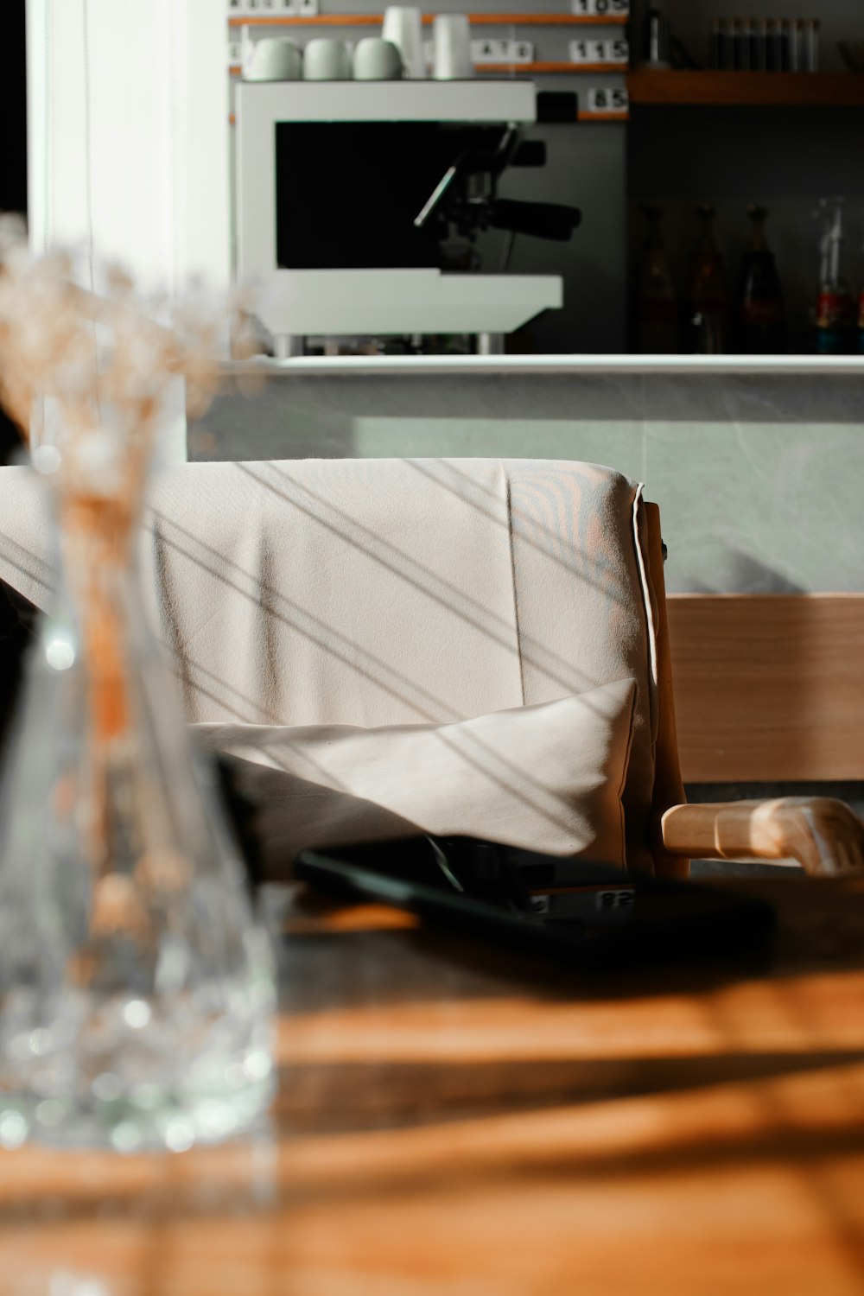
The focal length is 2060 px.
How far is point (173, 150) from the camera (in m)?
3.194
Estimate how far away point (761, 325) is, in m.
3.975
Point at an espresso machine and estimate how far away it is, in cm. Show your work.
Pixel: (385, 209)
Endpoints: (235, 193), (574, 227)
Apparent span = √((574 - 235)² + (227 - 193)²) = 341 px
Physical span ≈ 56.1 cm
Distance from the camera = focal length × physical span / apparent span = 2060 × 56.1 / 341 = 338.9 cm
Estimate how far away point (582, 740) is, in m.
2.194
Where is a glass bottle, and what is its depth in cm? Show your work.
Pixel: (833, 284)
Endpoints: (829, 199), (835, 354)
Apparent span = √((835 - 829)² + (354 - 199)²) = 155 px
Physical span ≈ 29.2 cm
Distance from the camera = focal length × physical span / apparent span = 2060 × 29.2 / 155 = 388.1 cm
